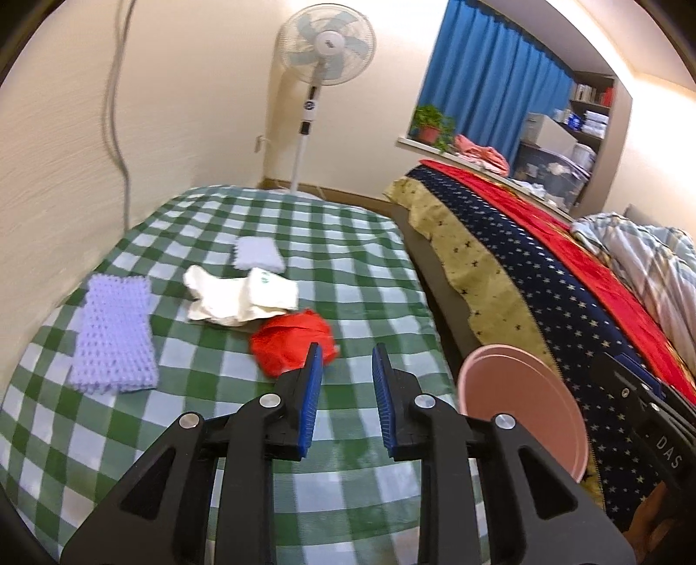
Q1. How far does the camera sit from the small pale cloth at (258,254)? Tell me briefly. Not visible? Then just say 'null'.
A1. Roughly 33.3 cm.

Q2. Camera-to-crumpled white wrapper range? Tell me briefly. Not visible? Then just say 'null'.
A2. Estimated at 27.7 cm.

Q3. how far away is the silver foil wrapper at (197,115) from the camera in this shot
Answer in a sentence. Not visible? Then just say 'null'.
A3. null

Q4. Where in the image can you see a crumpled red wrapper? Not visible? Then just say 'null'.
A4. (290,347)

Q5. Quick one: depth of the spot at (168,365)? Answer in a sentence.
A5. I'd estimate 18.9 cm.

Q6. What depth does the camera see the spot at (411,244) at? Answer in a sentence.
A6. The camera is 98.9 cm from the spot at (411,244).

